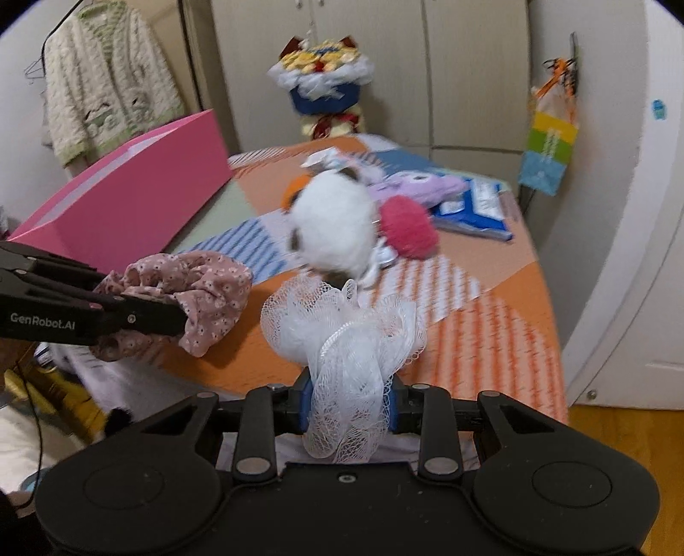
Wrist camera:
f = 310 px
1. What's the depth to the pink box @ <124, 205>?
Approximately 0.250 m
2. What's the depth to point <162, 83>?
Approximately 0.865 m
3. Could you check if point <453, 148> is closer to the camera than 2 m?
Yes
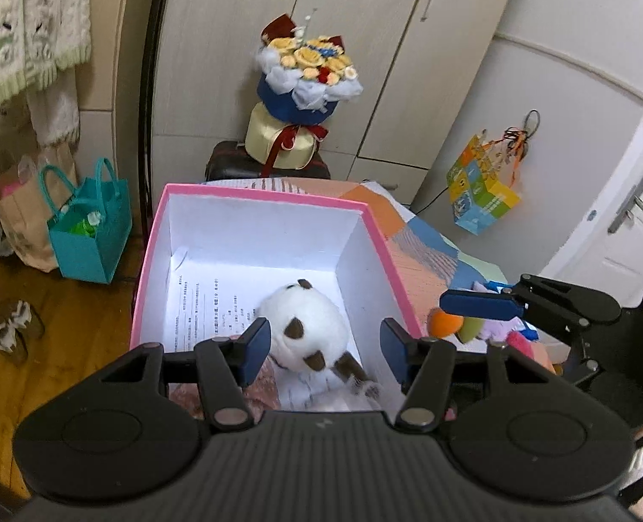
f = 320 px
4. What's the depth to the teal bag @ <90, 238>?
Approximately 0.670 m
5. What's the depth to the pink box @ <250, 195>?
Approximately 0.291 m
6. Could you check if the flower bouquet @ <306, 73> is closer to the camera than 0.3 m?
No
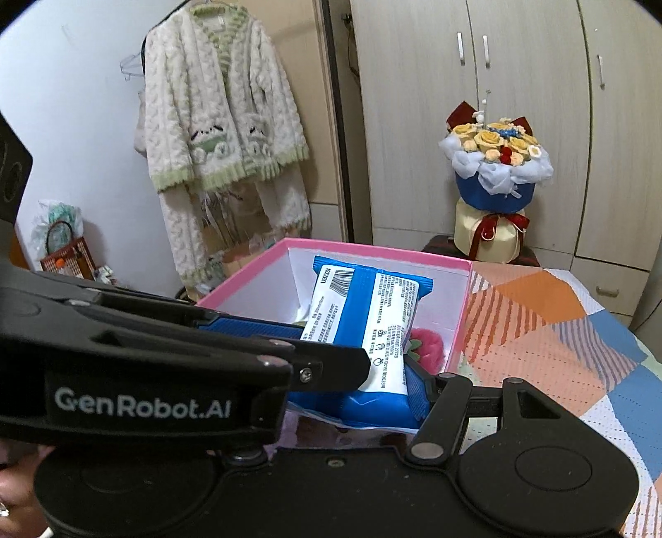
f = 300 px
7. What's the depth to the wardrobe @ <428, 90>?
Approximately 0.726 m
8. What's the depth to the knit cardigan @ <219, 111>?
Approximately 0.764 m
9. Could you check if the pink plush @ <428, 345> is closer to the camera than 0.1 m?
No
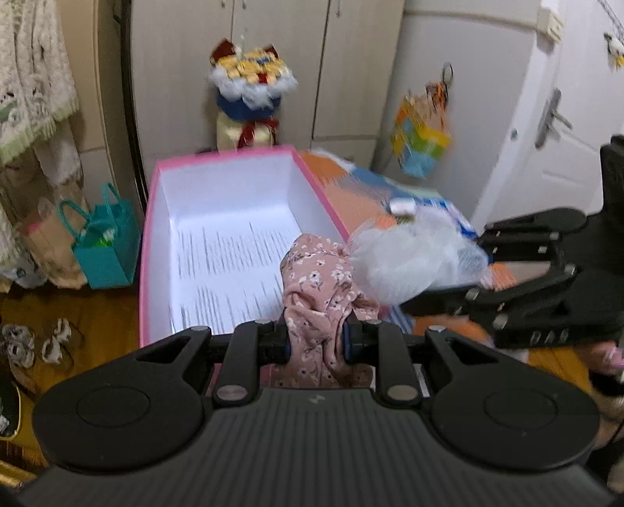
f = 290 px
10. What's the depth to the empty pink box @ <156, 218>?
Approximately 0.313 m
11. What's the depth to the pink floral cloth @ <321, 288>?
Approximately 0.130 m
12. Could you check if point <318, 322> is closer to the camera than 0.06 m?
No
